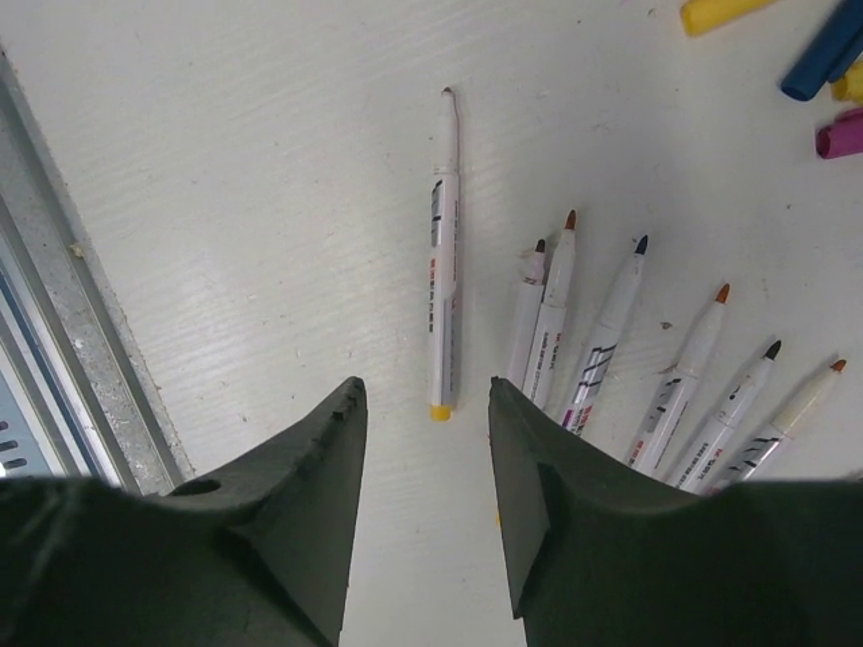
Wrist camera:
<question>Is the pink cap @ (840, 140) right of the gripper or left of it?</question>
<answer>right</answer>
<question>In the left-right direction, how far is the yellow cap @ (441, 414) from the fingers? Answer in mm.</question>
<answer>5 mm to the right</answer>
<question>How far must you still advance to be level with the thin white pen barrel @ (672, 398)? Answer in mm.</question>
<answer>26 mm</answer>
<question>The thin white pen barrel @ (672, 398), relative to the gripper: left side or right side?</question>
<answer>right</answer>
